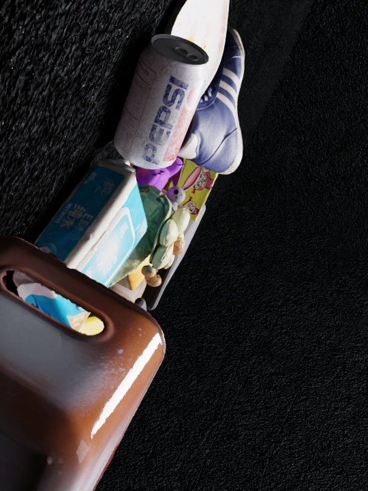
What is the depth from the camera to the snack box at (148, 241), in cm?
105.7
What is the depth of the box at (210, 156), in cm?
112.2
